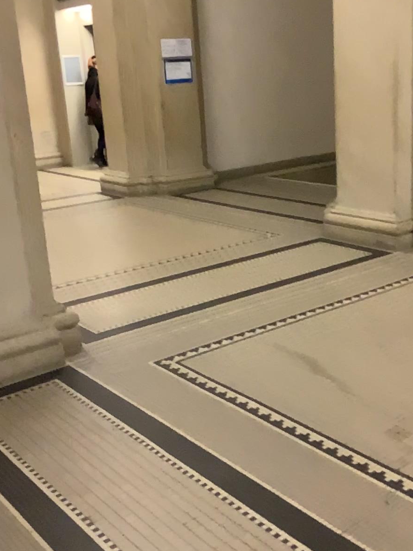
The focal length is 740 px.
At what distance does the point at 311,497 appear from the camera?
8.43ft

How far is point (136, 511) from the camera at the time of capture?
2.57 meters

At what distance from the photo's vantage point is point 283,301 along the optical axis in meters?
4.56

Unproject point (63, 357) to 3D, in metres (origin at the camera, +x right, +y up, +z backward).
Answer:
(-0.75, -0.43, -3.94)

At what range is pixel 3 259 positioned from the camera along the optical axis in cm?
375

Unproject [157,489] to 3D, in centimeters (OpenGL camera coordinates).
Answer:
(-17, -77, -269)

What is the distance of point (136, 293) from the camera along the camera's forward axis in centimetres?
487

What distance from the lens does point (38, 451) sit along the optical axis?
3027 millimetres

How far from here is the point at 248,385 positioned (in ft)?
11.4

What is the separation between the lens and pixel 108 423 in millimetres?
3247

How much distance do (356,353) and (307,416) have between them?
2.33 feet

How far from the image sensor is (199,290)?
4.84 meters

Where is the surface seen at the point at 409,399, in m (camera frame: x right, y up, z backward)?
(0.90, -0.55, -3.23)
